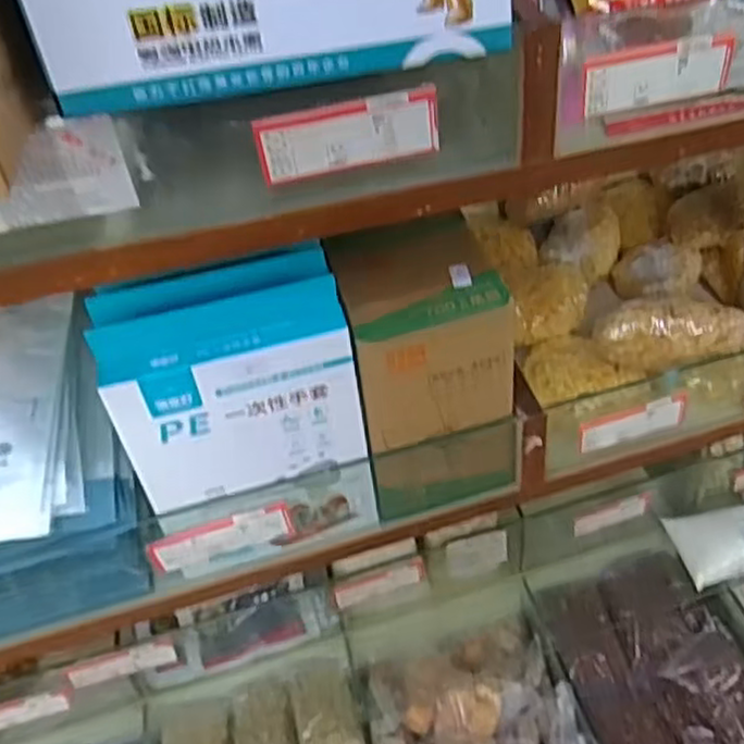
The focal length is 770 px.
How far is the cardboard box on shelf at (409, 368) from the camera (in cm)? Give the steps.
Endpoints: (407, 222), (466, 501)
Real span ≈ 21.1 cm
Span in pixels = sqrt((466 - 407)^2 + (501 - 222)^2) = 285 px
Distance from the camera = focal length * real span / span in pixels = 770 * 21.1 / 285 = 57.0 cm
